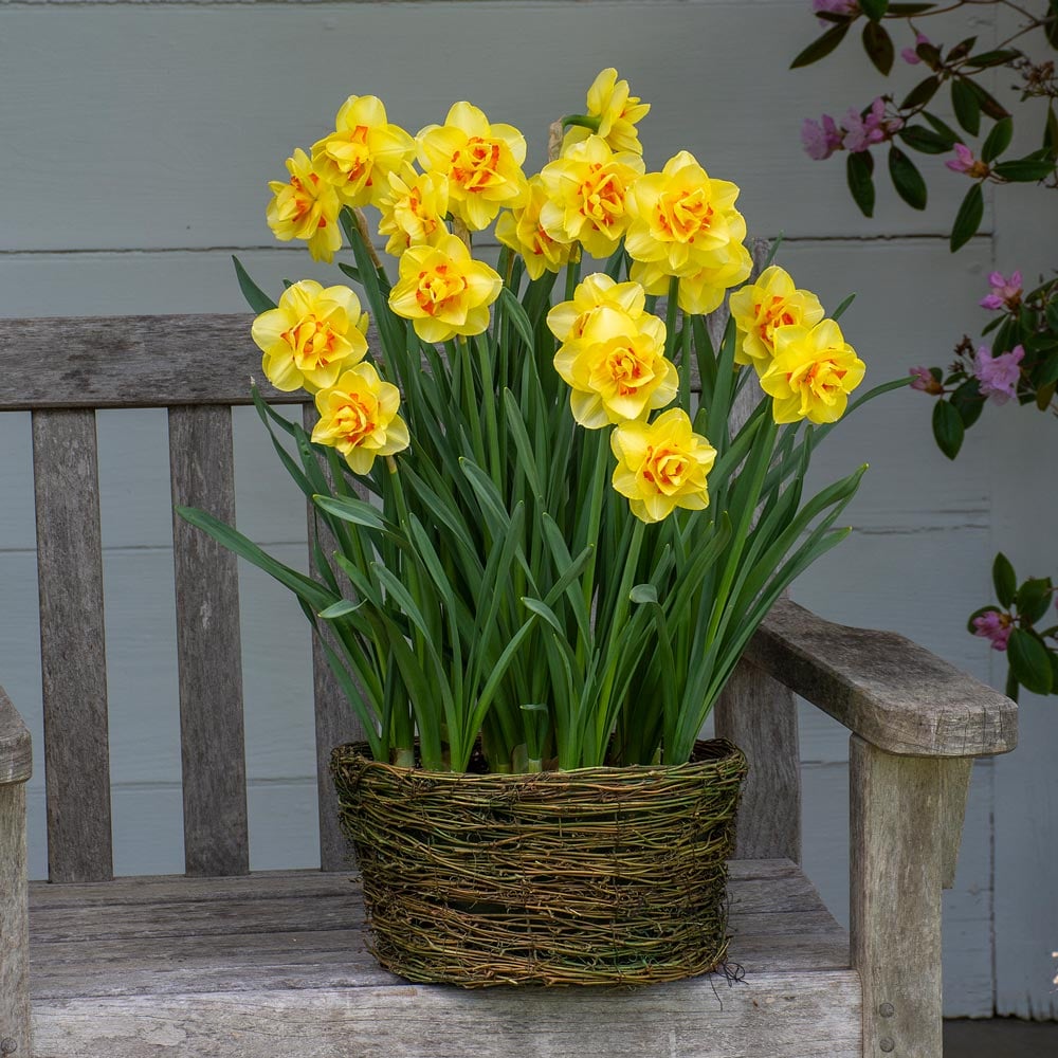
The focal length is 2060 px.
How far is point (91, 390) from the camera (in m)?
1.968
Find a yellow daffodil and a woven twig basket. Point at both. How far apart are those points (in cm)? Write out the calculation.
Yellow daffodil: pixel (475, 163), depth ≈ 142.1 cm
Woven twig basket: pixel (544, 868), depth ≈ 145.3 cm
Difference in the image plane ≈ 49.3 cm
Depth difference = 145.3 − 142.1 = 3.2 cm
Straight-line distance = √(difference in the image plane² + depth difference²) = √(49.3² + 3.2²) = 49.4 cm
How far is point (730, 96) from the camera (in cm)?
250.6
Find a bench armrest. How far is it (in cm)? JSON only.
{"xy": [883, 686], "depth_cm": 154.7}
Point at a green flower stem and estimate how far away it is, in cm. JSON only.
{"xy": [612, 643], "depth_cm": 146.8}
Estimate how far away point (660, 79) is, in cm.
249.7
